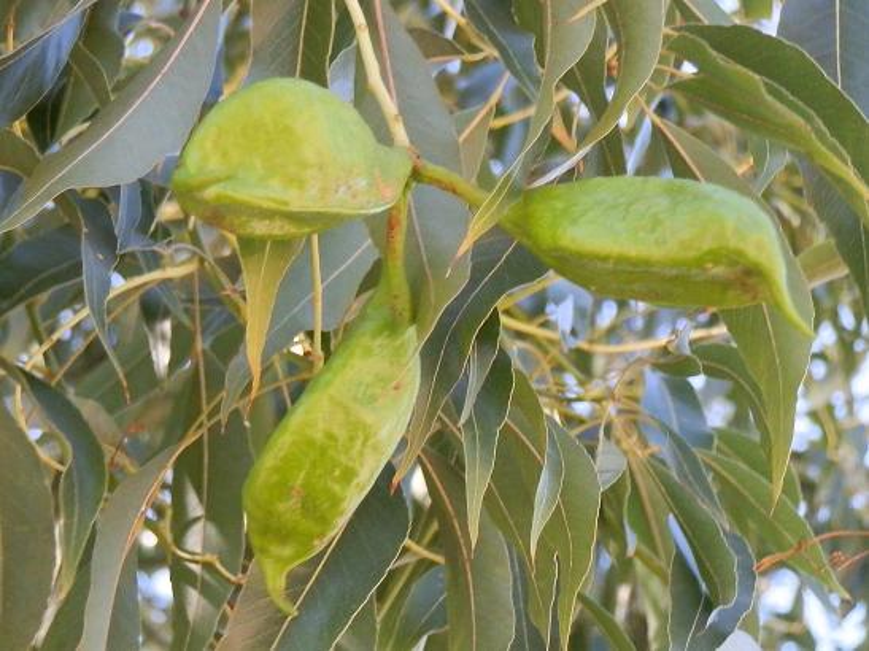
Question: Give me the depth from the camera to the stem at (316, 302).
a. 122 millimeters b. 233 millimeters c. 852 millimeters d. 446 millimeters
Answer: d.

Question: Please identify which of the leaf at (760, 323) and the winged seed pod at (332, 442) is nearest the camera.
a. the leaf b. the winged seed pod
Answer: b.

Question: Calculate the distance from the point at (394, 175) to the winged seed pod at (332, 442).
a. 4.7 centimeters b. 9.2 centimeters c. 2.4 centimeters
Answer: a.

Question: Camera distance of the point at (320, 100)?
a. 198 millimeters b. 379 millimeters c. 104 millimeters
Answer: b.

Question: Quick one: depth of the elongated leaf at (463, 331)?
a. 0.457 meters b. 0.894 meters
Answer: a.

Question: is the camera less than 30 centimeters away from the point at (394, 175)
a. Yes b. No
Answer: b.

